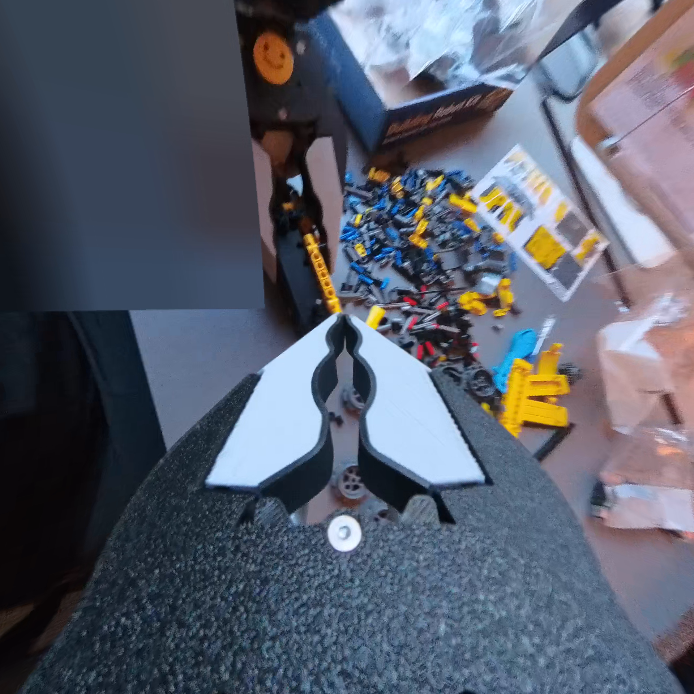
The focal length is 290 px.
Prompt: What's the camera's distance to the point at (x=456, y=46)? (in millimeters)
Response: 331

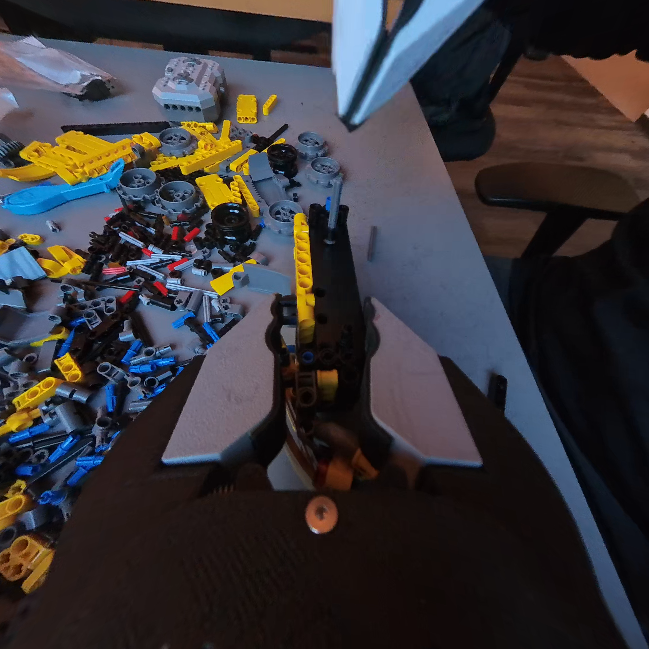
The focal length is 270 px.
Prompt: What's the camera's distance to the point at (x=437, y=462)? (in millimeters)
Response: 62

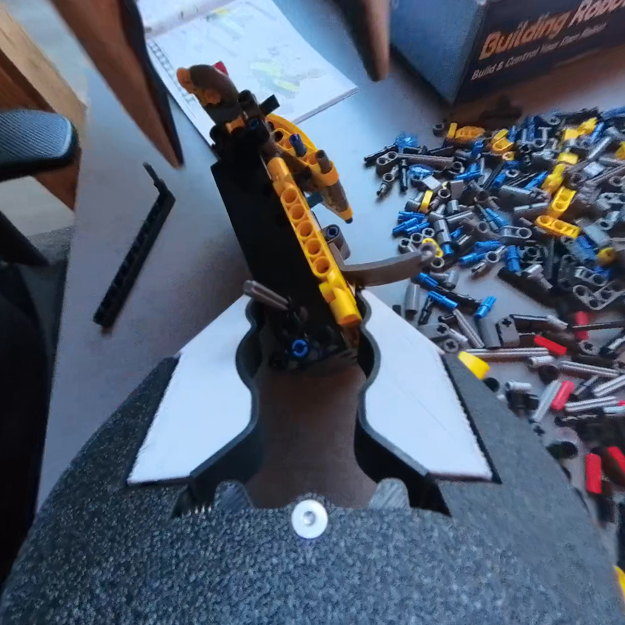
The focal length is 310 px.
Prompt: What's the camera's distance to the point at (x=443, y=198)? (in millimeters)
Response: 195

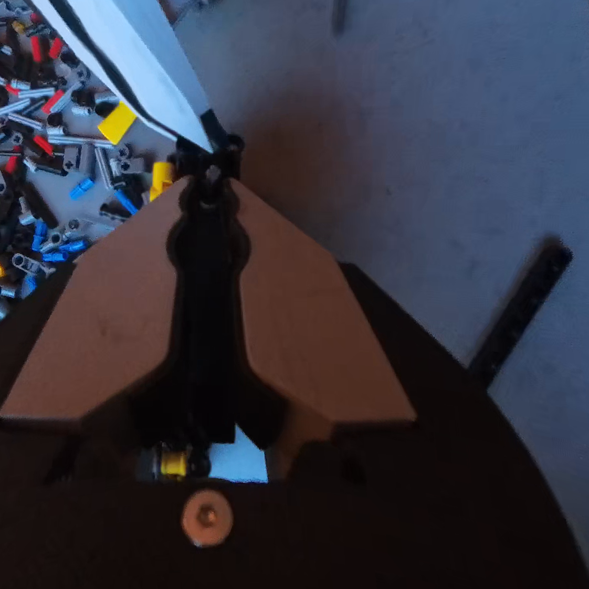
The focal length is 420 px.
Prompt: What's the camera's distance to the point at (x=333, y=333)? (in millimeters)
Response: 84

